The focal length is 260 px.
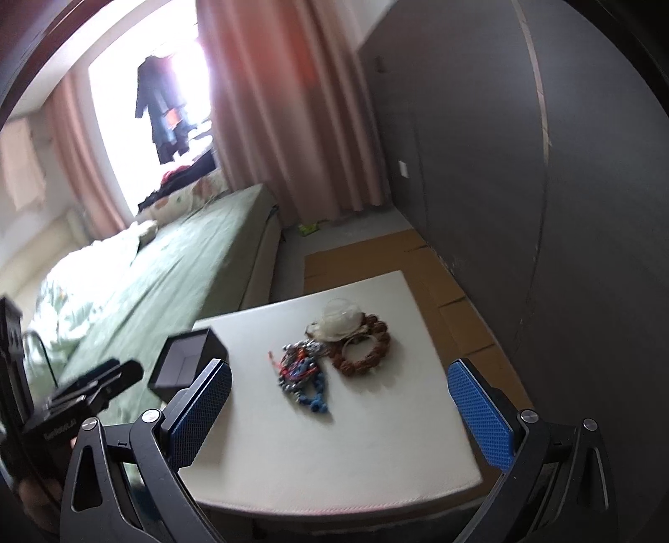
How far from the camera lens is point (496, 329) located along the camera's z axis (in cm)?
72.9

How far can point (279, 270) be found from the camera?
147.3 centimetres

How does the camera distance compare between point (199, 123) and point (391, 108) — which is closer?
point (391, 108)

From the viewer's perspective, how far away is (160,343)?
1.526ft

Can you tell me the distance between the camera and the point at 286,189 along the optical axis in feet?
5.354

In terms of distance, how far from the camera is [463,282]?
0.932 m

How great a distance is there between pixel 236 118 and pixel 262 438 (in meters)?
1.720

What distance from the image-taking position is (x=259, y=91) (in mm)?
1170

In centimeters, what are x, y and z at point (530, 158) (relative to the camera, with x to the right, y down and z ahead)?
(39.2, -26.5, 36.7)

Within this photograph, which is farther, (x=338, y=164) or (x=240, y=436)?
(x=338, y=164)

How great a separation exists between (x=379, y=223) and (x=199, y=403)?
5.381ft

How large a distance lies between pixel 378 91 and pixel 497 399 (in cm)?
157.7

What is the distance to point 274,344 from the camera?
390 mm

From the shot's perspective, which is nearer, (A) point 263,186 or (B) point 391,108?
(B) point 391,108

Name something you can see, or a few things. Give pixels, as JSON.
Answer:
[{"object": "brown wooden bead bracelet", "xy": [363, 348]}]

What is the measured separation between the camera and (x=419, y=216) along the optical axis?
1278mm

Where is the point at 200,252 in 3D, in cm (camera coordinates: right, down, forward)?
(-51.0, -12.9, 84.9)

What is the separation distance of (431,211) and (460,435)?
1048 mm
